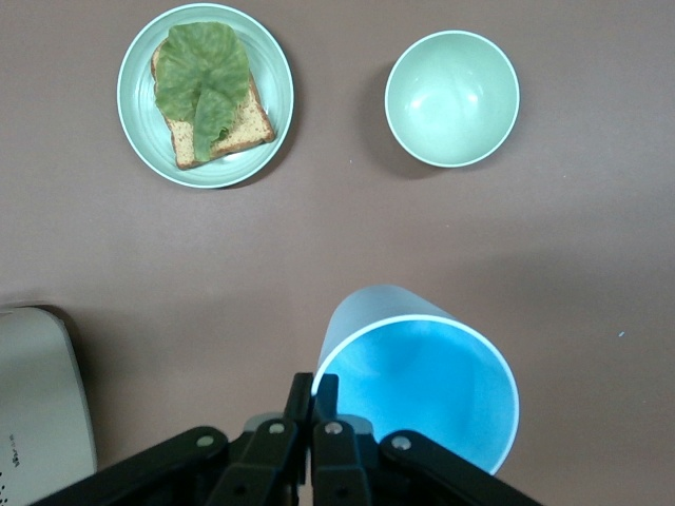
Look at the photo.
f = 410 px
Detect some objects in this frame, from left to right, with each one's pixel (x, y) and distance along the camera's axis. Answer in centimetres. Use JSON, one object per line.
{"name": "white plastic device", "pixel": [46, 440], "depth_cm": 43.7}
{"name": "mint green plate", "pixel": [143, 127], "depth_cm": 46.7}
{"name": "green lettuce leaf", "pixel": [201, 70], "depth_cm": 44.3}
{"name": "bread slice", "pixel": [251, 128], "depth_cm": 45.2}
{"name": "mint green bowl", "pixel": [452, 98], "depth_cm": 45.4}

